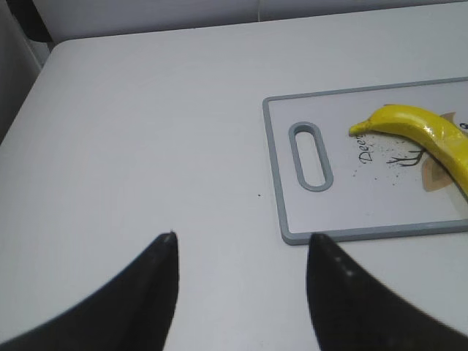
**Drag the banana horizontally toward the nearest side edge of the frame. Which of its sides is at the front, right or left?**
Right

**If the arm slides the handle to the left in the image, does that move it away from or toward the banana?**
Away from

